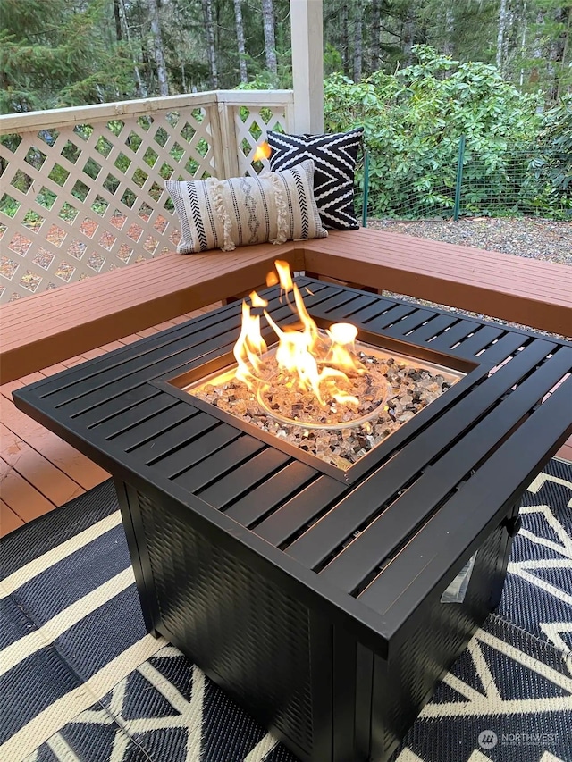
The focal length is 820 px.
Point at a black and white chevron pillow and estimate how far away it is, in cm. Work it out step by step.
Position in the image: (325, 171)
Endpoints: (299, 135), (358, 226)
Size in the image = √((358 − 299)² + (226 − 135)²) = 108 px
Real size ≈ 36.9 cm
Distance from the camera = focal length × real size ÷ size in the image = 820 × 36.9 ÷ 108 = 280.2 cm
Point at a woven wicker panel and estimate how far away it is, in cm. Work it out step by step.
Position in the image: (232, 623)
Endpoints: (138, 496), (311, 749)
Size in the image = √((311 − 138)² + (749 − 496)²) = 306 px
Real size ≈ 56.2 cm
Distance from the camera = focal length × real size ÷ size in the image = 820 × 56.2 ÷ 306 = 150.6 cm
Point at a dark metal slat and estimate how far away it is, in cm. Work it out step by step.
Position in the image: (161, 361)
Endpoints: (51, 404), (335, 291)
Size in the image = √((335 − 51)² + (404 − 291)²) = 306 px
Real size ≈ 64.5 cm
Distance from the camera = focal length × real size ÷ size in the image = 820 × 64.5 ÷ 306 = 172.8 cm
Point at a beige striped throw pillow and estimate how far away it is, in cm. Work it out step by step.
Position in the image: (247, 209)
Endpoints: (179, 216), (315, 202)
Size in the image = √((315 − 179)² + (216 − 202)²) = 137 px
Real size ≈ 44.4 cm
Distance from the camera = focal length × real size ÷ size in the image = 820 × 44.4 ÷ 137 = 265.8 cm
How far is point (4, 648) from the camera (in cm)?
172.2
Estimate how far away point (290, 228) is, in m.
2.715
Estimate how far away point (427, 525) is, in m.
1.319
